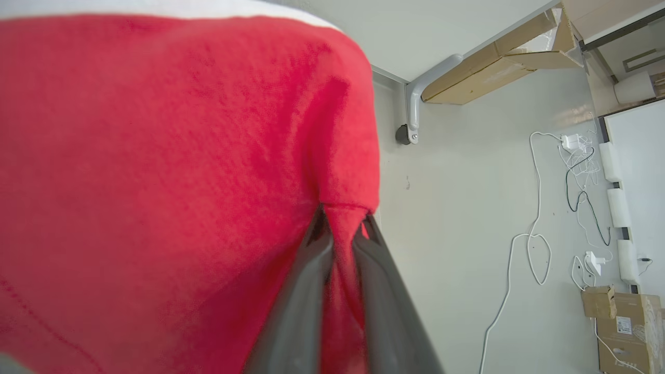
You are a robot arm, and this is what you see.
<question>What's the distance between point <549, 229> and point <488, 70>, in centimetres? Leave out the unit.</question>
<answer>121.8</answer>
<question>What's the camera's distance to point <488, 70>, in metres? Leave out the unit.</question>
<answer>0.780</answer>
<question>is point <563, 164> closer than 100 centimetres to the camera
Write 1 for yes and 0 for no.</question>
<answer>0</answer>
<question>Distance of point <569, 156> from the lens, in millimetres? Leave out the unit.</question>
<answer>1912</answer>
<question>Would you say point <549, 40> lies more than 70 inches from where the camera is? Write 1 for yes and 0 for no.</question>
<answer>0</answer>
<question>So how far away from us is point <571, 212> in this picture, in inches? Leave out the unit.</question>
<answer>68.2</answer>
